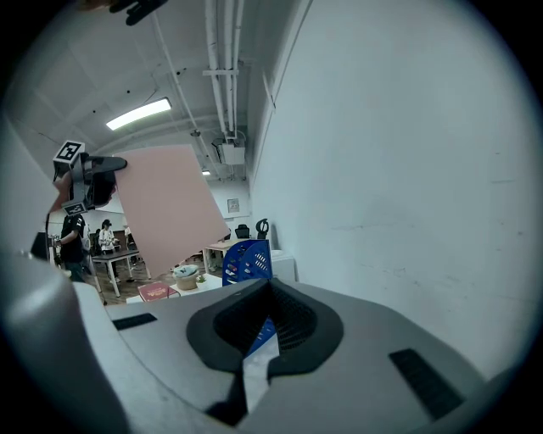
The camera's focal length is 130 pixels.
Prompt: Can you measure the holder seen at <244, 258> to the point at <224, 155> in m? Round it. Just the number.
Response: 3.3

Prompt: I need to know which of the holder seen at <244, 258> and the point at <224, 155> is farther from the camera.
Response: point at <224, 155>

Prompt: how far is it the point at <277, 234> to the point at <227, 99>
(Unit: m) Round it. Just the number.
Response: 1.9

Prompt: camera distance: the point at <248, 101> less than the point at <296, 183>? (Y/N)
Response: N

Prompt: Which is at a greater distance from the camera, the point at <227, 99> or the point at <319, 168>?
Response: point at <227, 99>

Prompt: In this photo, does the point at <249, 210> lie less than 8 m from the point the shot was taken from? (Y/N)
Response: Y

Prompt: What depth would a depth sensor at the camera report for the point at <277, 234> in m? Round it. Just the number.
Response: 1.4

